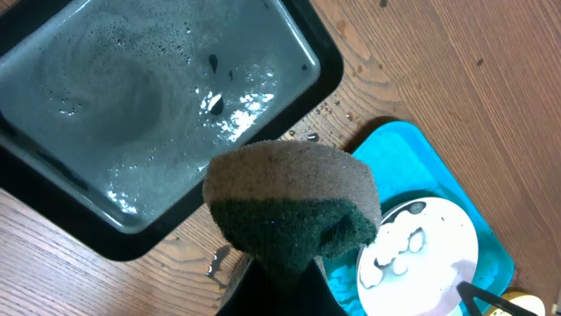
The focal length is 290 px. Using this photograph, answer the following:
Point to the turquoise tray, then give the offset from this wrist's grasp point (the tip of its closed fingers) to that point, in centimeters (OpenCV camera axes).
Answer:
[412, 149], offset (16.2, -4.5, 25.3)

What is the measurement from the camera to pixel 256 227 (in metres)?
0.070

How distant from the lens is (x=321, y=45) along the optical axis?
0.259 m

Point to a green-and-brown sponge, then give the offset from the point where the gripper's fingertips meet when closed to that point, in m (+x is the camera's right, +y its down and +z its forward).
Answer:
[294, 197], offset (0.004, -0.024, -0.027)

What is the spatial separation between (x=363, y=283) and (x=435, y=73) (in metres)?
0.275

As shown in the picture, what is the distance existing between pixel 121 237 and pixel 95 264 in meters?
0.046

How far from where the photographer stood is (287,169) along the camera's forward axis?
0.234 ft

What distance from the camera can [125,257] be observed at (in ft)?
0.809

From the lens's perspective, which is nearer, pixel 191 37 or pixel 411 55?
pixel 191 37

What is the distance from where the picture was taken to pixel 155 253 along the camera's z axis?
0.294 m

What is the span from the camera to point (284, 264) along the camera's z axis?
0.069 meters

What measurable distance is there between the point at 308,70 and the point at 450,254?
0.342 m

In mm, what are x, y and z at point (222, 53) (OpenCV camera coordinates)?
(-53, -94, 253)

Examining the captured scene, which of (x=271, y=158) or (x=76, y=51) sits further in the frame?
(x=76, y=51)

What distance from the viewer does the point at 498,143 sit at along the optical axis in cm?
39.7

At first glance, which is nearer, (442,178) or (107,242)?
(107,242)

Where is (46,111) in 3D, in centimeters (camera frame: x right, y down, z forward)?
(-18.9, -3.8, 22.6)

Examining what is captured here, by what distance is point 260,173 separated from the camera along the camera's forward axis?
72 mm

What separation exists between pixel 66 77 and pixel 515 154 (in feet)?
1.818
